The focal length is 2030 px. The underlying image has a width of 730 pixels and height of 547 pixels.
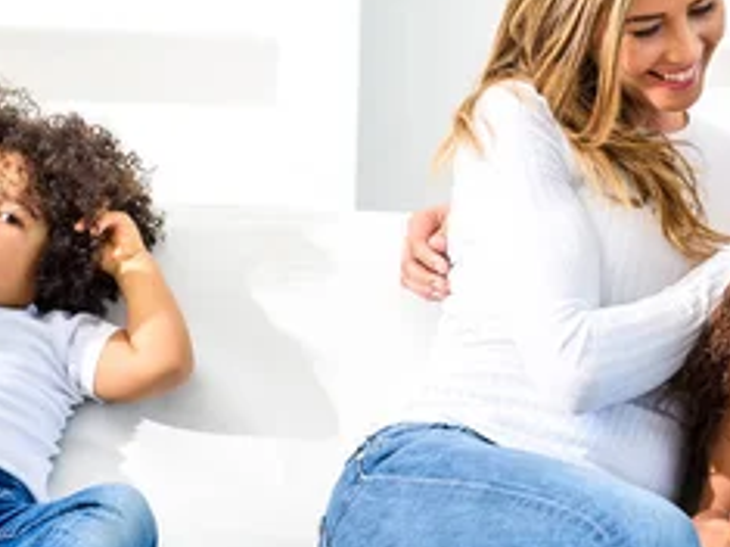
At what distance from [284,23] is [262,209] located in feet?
2.60

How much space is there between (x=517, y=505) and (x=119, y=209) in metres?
0.81

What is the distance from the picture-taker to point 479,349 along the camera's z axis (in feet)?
6.69

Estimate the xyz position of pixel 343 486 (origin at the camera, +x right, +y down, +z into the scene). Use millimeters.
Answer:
(-21, 211, 2025)

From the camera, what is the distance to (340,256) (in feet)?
7.99

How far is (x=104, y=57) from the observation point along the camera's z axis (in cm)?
351

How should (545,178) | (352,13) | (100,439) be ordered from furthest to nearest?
(352,13), (100,439), (545,178)

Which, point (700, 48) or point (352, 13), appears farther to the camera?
point (352, 13)

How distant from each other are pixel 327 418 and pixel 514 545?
606mm

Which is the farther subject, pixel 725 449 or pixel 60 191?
pixel 60 191

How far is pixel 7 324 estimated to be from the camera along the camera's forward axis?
2.37 m

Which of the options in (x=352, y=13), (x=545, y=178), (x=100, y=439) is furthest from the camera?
(x=352, y=13)

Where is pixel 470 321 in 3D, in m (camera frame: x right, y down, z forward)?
(0.11, 0.05, 2.06)

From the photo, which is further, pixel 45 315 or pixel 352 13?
pixel 352 13

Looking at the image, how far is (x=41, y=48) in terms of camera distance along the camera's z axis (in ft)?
11.5

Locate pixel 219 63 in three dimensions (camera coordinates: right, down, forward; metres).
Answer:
(-0.25, -0.35, 3.49)

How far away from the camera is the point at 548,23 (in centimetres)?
209

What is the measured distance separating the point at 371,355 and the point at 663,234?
0.47 m

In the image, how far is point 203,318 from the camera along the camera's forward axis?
2421 mm

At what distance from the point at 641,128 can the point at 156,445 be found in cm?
67

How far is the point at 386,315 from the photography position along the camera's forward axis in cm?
239

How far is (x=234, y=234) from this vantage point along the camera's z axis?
2.47 meters

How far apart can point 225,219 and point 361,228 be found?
17 cm
